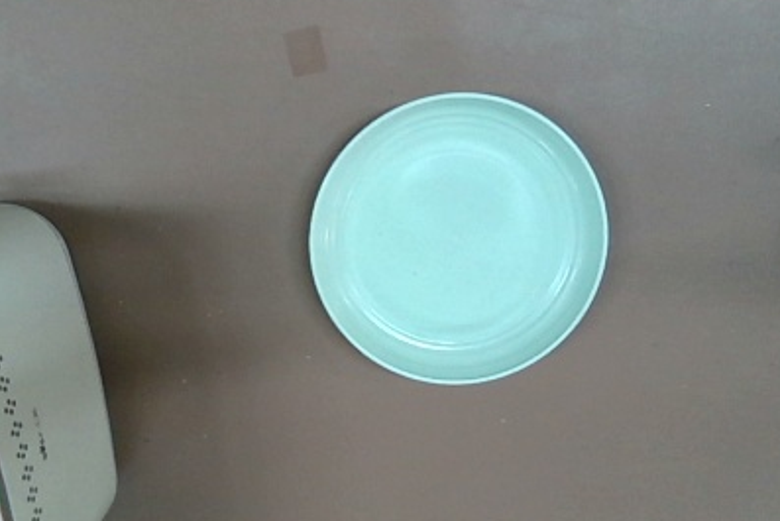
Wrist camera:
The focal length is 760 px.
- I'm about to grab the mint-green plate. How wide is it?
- 19.9 cm
